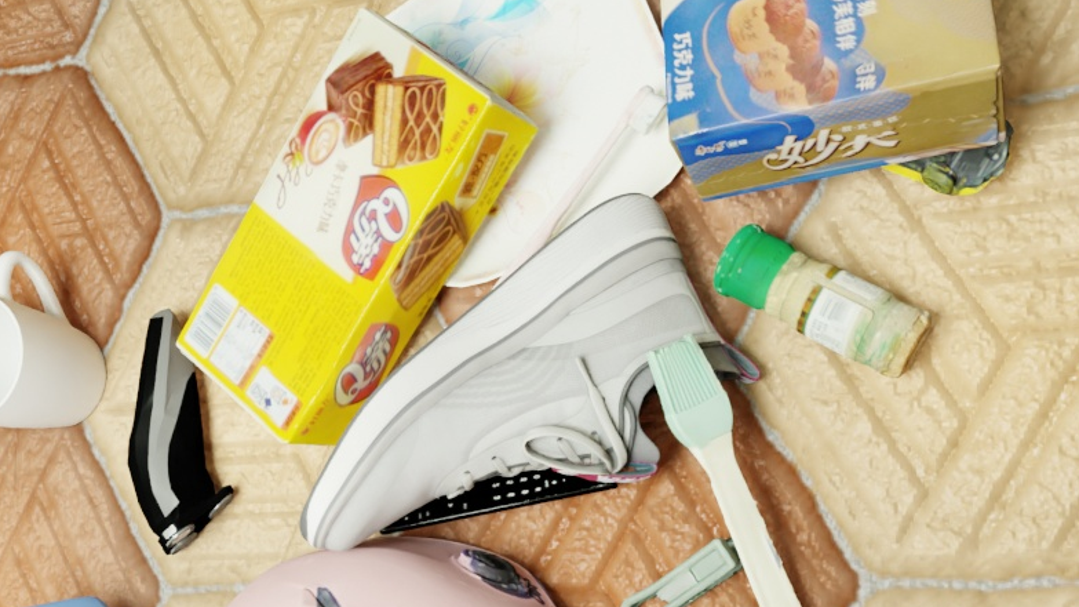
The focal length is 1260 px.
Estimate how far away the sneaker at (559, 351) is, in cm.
68.3
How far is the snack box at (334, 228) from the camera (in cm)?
74.2
